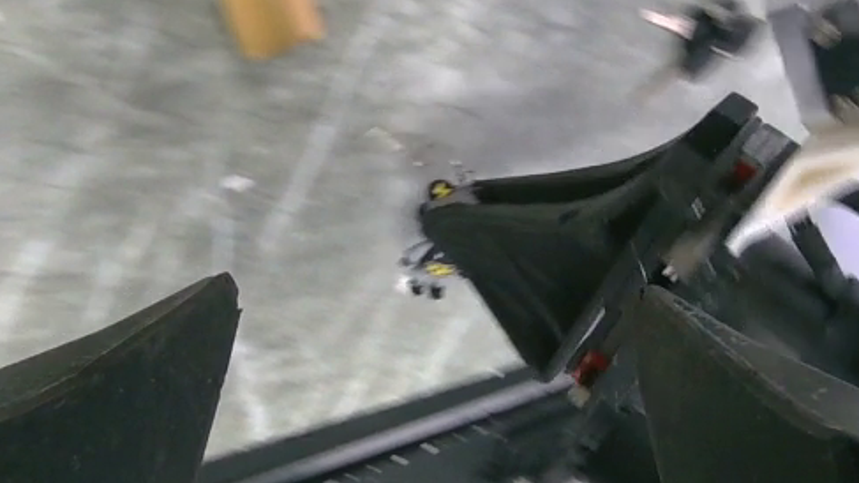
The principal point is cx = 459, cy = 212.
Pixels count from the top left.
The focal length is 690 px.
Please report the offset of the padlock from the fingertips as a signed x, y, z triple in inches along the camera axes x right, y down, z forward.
(-2.3, -3.5, 3.4)

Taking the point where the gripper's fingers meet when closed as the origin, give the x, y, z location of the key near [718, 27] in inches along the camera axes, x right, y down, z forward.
(6.1, -4.9, 9.6)

